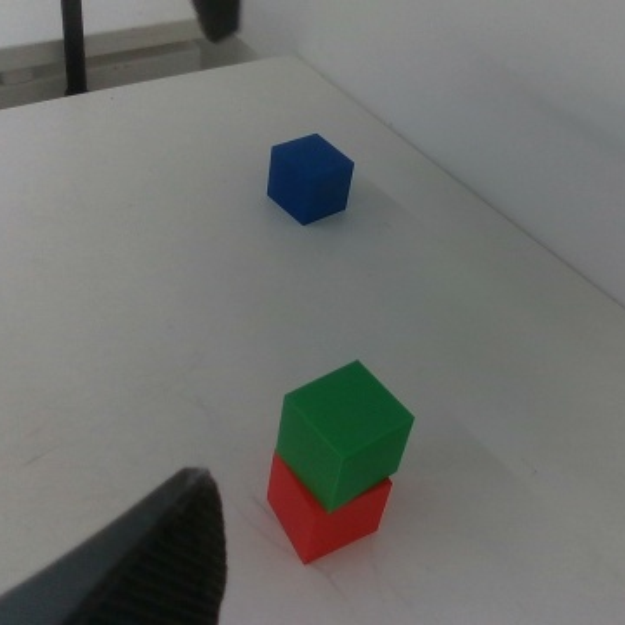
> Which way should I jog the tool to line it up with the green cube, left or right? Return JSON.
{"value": "left"}
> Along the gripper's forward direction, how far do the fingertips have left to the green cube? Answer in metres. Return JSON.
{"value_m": 0.268}
